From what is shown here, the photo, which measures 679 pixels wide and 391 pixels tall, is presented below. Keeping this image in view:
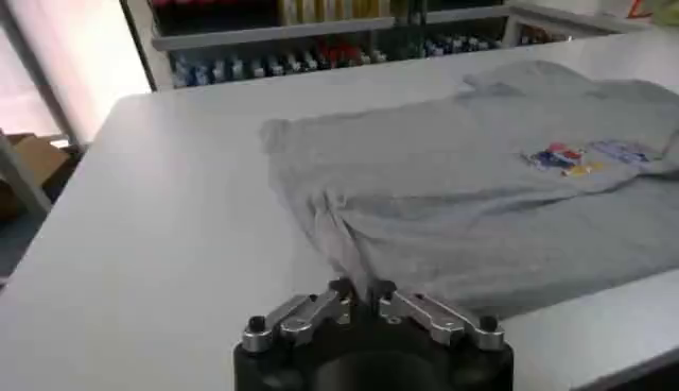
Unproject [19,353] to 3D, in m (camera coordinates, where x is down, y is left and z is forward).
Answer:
(0.098, 0.206, 0.224)

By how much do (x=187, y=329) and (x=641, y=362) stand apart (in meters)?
0.28

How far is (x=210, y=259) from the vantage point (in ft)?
0.93

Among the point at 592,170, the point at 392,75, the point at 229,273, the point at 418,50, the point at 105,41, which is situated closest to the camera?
the point at 229,273

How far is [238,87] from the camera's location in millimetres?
597

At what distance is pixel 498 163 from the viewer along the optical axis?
0.38 metres

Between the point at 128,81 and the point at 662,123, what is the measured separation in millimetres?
2083

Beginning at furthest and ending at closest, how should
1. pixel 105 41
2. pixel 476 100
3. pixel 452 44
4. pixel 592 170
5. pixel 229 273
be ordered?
1. pixel 105 41
2. pixel 452 44
3. pixel 476 100
4. pixel 592 170
5. pixel 229 273

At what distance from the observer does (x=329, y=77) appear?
2.041 feet

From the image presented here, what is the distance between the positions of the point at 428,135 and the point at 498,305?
0.25 metres

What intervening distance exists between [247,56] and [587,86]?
1271 mm

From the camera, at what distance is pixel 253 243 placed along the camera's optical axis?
0.975ft

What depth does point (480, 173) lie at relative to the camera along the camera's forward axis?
0.36 meters

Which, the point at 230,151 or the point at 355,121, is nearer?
the point at 230,151

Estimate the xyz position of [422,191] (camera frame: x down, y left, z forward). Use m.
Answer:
(-0.008, -0.080, 0.342)

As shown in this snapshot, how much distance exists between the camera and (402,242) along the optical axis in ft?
0.93

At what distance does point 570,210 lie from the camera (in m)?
0.32

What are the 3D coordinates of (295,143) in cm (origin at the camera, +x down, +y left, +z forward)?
(-6.9, 5.6, 43.2)

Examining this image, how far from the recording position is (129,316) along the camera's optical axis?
0.799 feet

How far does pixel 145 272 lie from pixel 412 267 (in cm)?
20.8

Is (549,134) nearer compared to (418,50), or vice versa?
(549,134)

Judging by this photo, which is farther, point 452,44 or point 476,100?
point 452,44

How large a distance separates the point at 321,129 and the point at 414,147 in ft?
0.41
